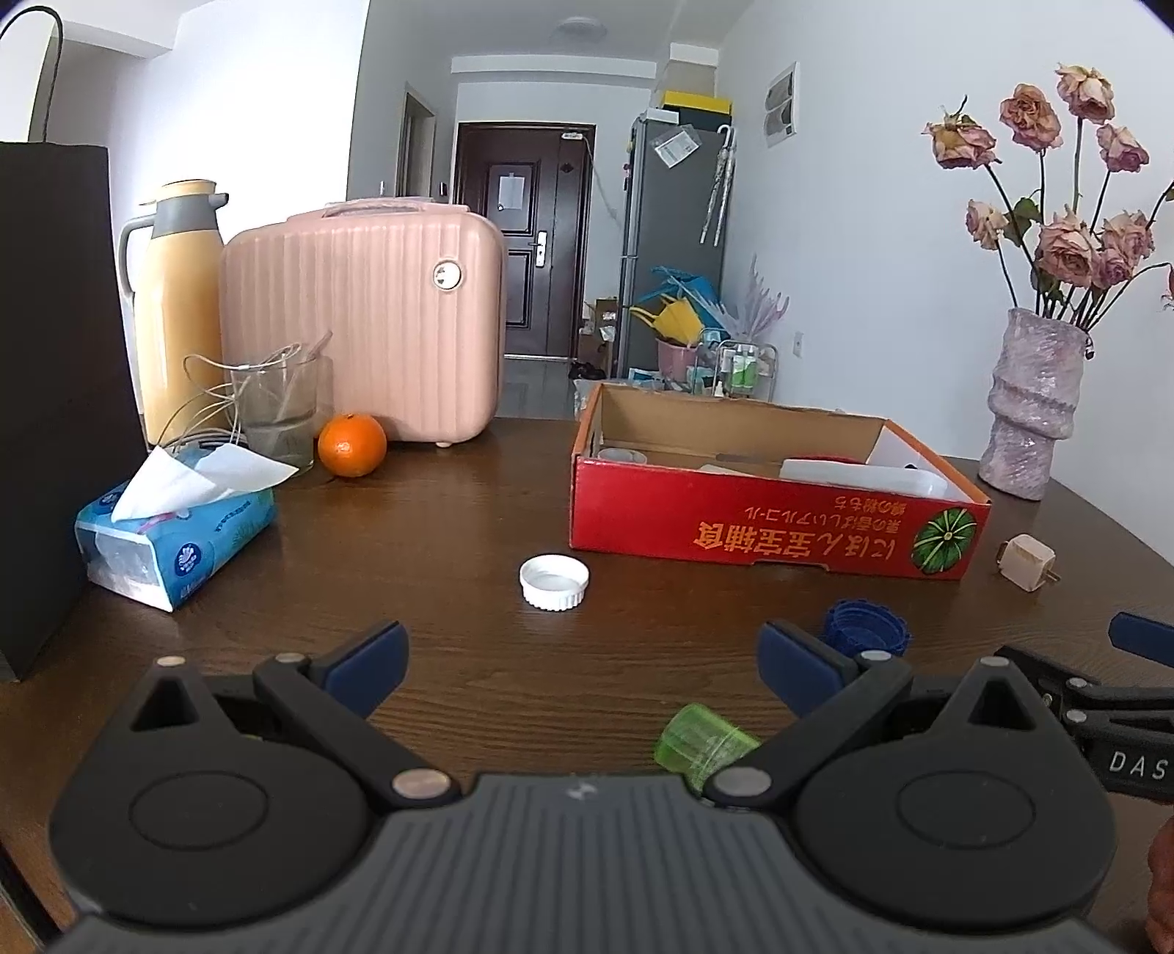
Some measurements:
does moving the vase to the white cap at <552, 581> mean bringing it closer to the camera or farther from the camera? Return JSON.
Answer:
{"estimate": "closer"}
The vase doesn't move. Which direction in the frame, up or down, does the white cap at <552, 581> have to travel to reach it? Return JSON.
Answer:
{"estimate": "up"}
Is the white cap at <552, 581> broader than 0.95 in? Return JSON.
Answer:
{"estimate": true}
Versus the vase, is the red cardboard box at <658, 508> further right or further left in the image? Return JSON.
Answer:
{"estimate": "left"}
Considering the location of the red cardboard box at <658, 508>, what displacement along the camera's left/right, up/down and forward/back would the white cap at <552, 581> need to reach it? (in inches) Roughly is fine. Count right and up and forward as positive. Return JSON.
Answer:
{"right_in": 3, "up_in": 2, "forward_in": 1}
